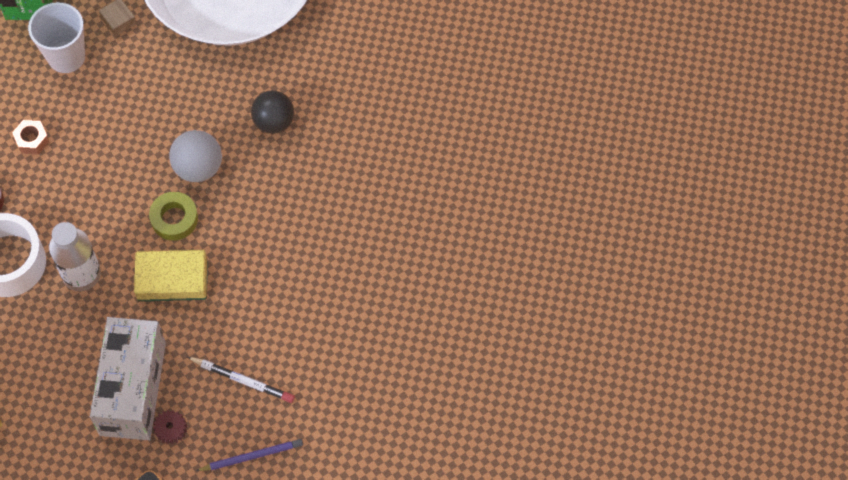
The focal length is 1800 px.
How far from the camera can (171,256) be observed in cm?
225.4

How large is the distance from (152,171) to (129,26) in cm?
21.9

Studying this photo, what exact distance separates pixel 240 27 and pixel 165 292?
1.322ft

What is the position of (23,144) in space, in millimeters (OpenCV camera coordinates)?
(-518, -123, 2327)

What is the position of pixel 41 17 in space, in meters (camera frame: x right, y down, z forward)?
(-0.499, -0.290, 2.351)

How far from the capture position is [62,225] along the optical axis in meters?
2.169

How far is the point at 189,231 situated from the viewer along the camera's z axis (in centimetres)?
229.1

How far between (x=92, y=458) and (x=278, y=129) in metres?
0.483

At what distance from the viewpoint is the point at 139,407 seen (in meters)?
2.125

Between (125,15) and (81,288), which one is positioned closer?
(81,288)

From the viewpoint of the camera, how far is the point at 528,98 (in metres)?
2.382

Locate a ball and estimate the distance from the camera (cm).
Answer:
[195, 156], 227.4 cm

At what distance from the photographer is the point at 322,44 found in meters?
2.414

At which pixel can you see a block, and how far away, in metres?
[117,17], 2.406 metres

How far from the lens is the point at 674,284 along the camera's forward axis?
227.4 cm

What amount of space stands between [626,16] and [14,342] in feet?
2.999

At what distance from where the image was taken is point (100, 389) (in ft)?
7.001

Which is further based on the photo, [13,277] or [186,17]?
[186,17]
